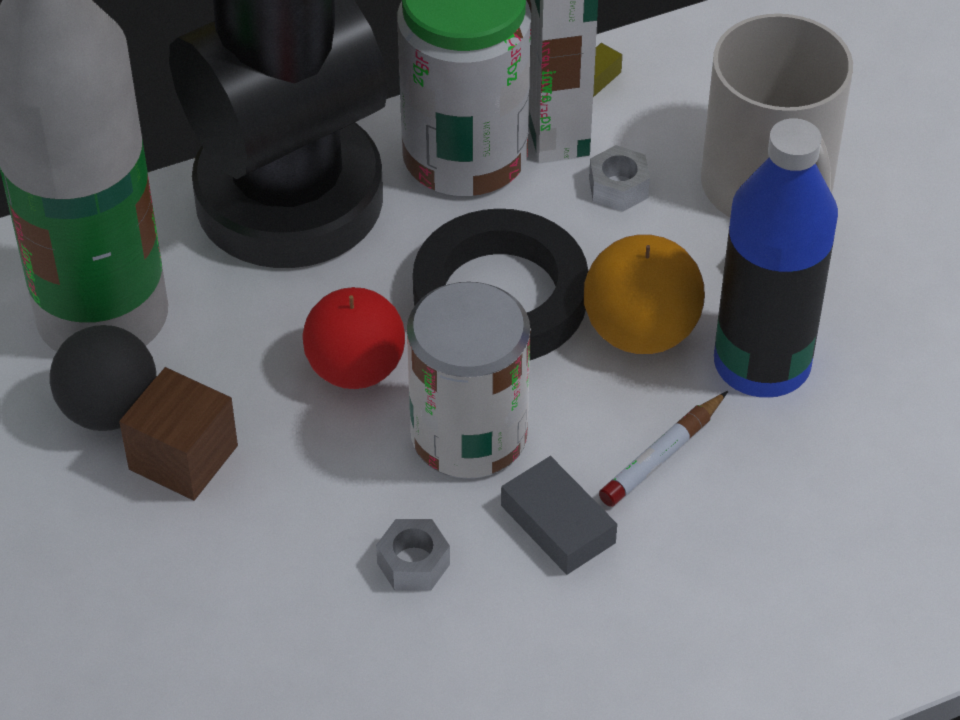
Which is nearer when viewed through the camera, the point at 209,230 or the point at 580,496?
the point at 580,496

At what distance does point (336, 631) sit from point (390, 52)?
1282 mm

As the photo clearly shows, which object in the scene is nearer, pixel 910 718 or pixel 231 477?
pixel 910 718

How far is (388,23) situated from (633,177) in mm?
1054

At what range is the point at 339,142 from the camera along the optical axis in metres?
1.563

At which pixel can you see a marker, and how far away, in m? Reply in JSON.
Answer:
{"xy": [659, 451], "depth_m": 1.463}

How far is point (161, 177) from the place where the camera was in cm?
162.9

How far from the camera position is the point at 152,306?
4.977ft

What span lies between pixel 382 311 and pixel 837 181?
0.356 meters

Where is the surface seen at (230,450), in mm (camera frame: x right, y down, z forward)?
(-157, 57, 1474)

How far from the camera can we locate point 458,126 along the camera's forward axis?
1.558 meters

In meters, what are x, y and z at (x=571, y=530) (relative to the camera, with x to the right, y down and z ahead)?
(0.055, 0.103, 1.415)

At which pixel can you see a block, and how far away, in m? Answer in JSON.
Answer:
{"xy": [558, 515], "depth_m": 1.422}

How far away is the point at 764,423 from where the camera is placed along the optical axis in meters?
1.493

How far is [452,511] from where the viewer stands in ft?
4.756

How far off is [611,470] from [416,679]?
194mm

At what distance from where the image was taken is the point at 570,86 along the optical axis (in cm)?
158.5

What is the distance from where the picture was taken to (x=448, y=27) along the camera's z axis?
1.504 m

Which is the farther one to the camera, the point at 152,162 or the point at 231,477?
the point at 152,162
